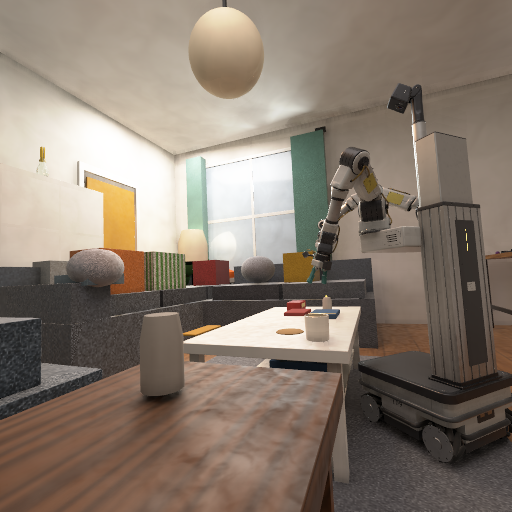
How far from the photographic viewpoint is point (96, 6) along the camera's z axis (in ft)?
7.644

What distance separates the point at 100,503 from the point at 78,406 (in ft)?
0.797

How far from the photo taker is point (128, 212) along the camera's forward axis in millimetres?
4016

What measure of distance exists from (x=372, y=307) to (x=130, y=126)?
13.139 ft

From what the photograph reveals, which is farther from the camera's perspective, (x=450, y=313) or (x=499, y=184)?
(x=499, y=184)

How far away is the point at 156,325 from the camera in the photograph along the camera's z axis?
0.455m

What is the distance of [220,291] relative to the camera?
3216mm

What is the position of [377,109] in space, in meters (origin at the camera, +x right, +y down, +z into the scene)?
(1.657, -1.997, 3.917)

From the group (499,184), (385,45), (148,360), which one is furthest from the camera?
(499,184)

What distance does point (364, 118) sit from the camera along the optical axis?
3.974m

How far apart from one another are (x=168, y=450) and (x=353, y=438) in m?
1.097

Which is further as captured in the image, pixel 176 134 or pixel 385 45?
pixel 176 134

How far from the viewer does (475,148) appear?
347.9 cm

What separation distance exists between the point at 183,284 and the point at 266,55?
252.1cm

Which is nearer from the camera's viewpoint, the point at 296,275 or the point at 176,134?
the point at 296,275

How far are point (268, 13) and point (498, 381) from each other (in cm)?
300.7

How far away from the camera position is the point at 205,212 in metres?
4.726

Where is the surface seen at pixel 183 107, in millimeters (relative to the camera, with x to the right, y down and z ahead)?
(-946, -1937, 3747)

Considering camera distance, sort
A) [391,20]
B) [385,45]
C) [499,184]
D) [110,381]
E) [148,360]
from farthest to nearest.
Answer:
1. [499,184]
2. [385,45]
3. [391,20]
4. [110,381]
5. [148,360]

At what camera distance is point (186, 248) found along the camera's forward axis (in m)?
4.100

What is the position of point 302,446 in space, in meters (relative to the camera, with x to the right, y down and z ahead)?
(0.050, 0.207, 0.312)

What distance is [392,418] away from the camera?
116.7 cm

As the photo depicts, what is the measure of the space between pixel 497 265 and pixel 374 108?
8.230ft
